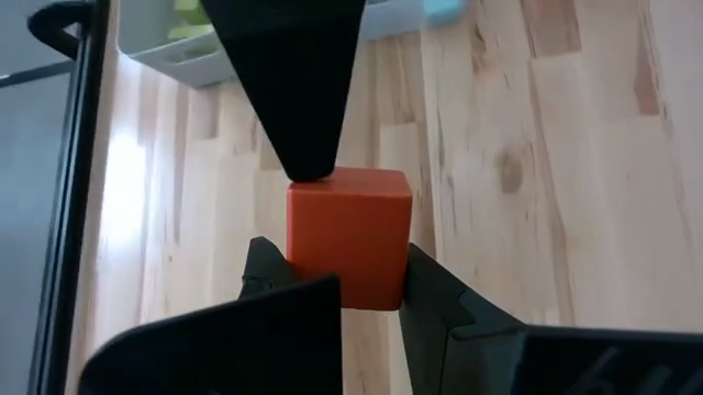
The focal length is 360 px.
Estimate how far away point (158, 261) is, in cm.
37.6
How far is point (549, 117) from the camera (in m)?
0.290
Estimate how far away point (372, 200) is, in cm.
8.3
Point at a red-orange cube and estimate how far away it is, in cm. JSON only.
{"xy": [349, 210], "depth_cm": 8.4}
